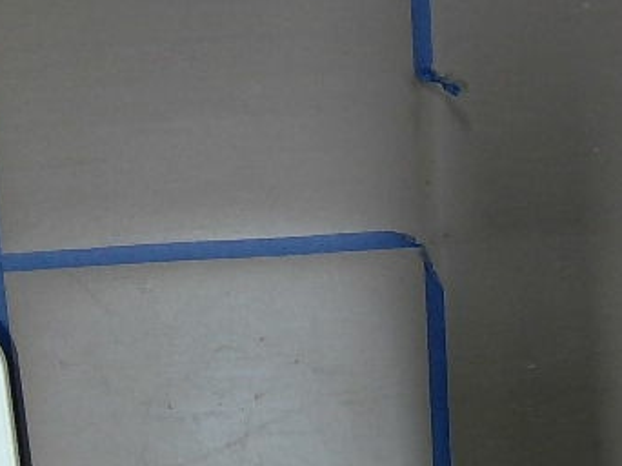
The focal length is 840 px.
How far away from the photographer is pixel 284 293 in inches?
18.30

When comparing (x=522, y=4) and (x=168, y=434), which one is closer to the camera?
(x=522, y=4)

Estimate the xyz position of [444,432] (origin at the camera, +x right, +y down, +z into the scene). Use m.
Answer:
(0.074, 0.111, 0.462)

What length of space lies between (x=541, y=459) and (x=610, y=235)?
0.131 m

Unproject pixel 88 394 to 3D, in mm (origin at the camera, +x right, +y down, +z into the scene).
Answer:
(-124, 90, 480)

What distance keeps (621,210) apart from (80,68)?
0.978 ft

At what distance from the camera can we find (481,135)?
448mm

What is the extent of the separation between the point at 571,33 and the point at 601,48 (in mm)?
17

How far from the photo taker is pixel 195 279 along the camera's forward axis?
18.47 inches

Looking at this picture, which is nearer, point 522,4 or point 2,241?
point 522,4

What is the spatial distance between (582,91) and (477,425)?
7.47 inches

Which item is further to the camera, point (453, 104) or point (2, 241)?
point (2, 241)

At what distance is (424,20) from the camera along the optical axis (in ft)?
1.463

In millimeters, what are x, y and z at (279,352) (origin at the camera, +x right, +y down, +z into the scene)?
(-18, 66, 468)

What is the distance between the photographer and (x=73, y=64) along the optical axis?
0.466 m

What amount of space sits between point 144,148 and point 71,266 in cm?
7.7

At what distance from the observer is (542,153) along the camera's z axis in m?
0.445

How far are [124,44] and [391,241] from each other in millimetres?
175

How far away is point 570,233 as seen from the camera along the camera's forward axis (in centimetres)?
44.7

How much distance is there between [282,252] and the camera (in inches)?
18.23

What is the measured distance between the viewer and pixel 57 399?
48.2 centimetres
